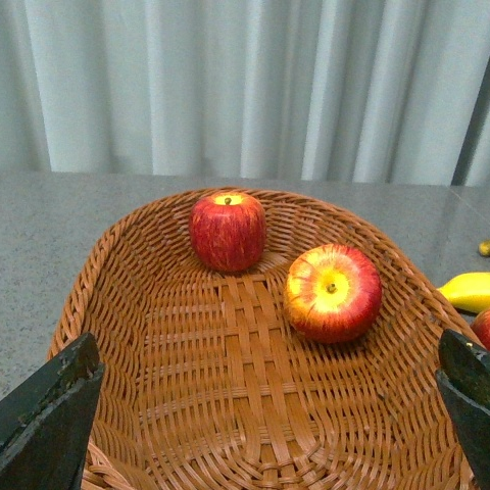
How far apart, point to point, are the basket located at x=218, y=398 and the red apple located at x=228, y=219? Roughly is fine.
0.14 m
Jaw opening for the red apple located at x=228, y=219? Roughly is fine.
0.07 m
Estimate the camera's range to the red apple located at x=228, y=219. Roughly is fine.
0.34 m
